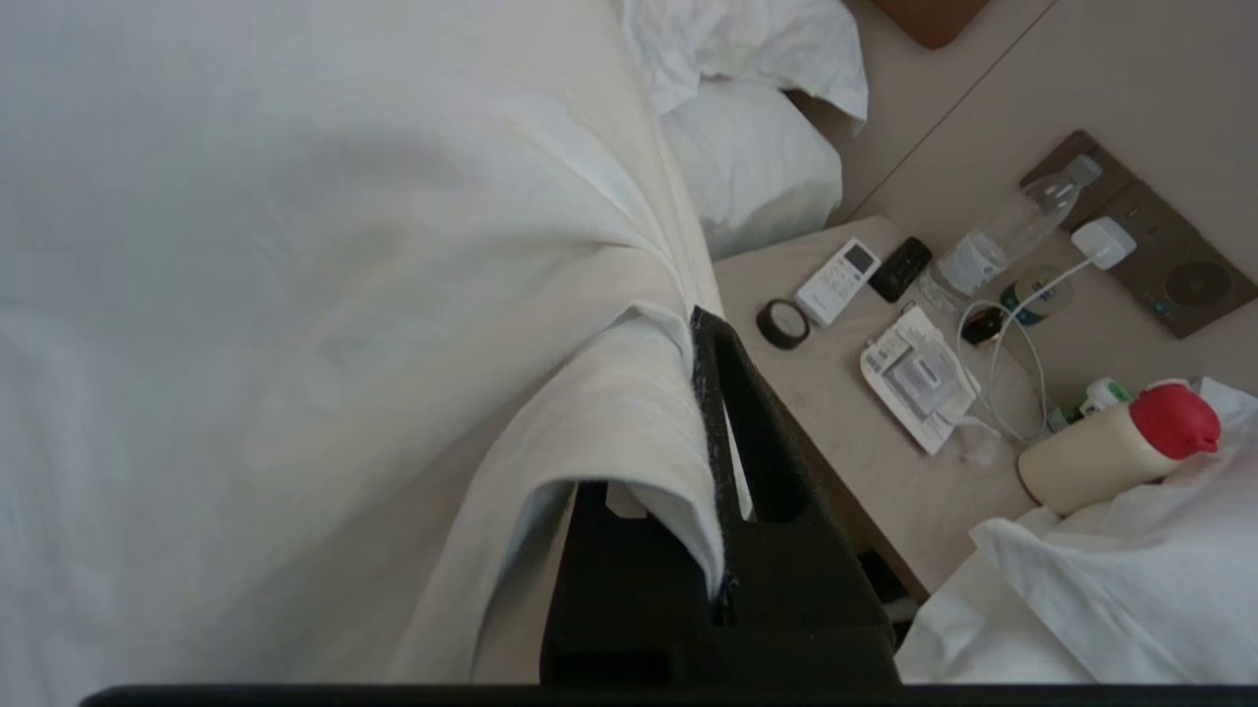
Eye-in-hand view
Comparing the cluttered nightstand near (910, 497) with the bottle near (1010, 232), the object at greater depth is the bottle.
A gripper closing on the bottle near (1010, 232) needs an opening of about 7.0cm.
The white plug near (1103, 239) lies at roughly 78.9cm from the camera.
